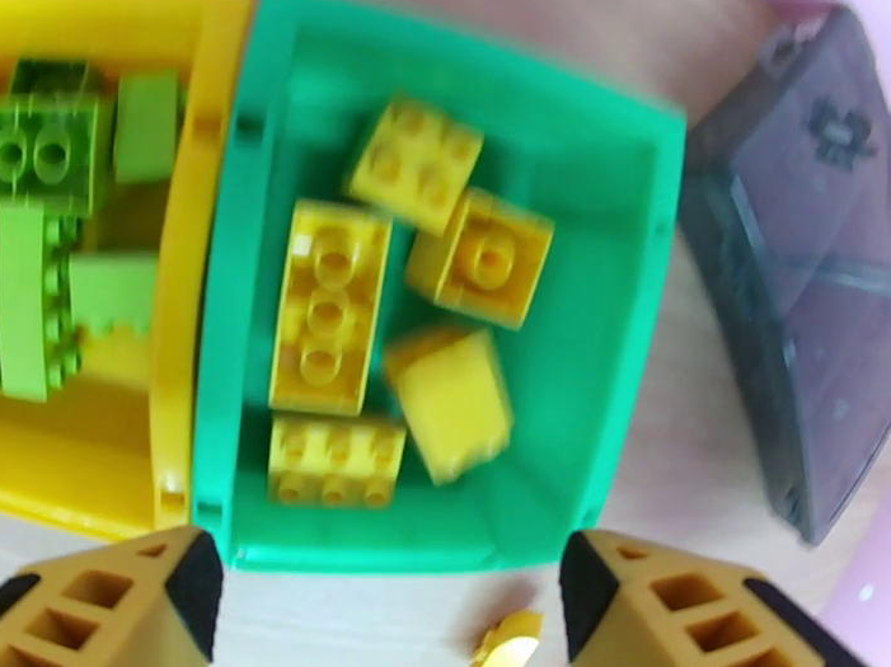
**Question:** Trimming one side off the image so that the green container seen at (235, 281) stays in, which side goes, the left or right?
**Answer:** right

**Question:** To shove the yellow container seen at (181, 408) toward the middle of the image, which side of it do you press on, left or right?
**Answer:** left

